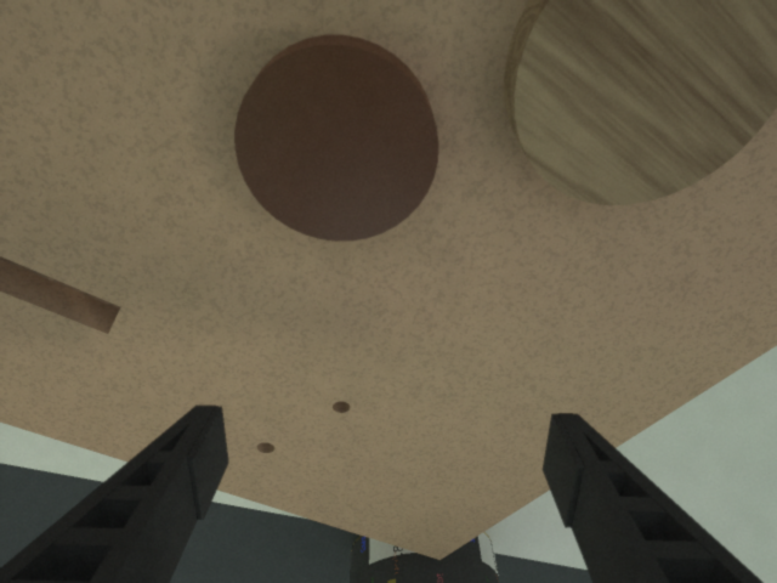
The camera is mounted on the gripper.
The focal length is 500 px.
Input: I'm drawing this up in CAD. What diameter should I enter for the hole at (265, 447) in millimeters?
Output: 5
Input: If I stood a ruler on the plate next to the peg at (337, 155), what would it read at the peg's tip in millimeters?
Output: 7
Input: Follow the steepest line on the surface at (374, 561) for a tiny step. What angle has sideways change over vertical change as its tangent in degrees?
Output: 0
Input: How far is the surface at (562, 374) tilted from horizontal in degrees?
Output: 0
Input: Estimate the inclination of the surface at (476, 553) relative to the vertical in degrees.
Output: 0
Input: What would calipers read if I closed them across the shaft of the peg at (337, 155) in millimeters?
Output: 34
